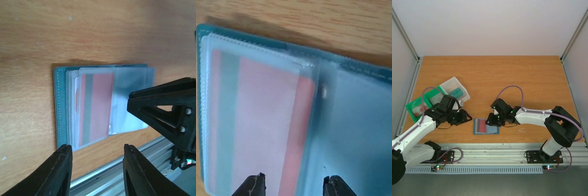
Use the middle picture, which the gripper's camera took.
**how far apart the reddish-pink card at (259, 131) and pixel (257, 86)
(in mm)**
I'd say 21 mm.

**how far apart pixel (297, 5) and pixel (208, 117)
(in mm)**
I'd say 73 mm.

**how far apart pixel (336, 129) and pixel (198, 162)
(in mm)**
I'd say 126 mm.

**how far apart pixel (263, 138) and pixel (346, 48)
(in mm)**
I'd say 53 mm.

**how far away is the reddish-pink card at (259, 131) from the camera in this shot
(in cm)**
Roughly 12.2 cm.

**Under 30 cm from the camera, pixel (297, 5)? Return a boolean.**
True

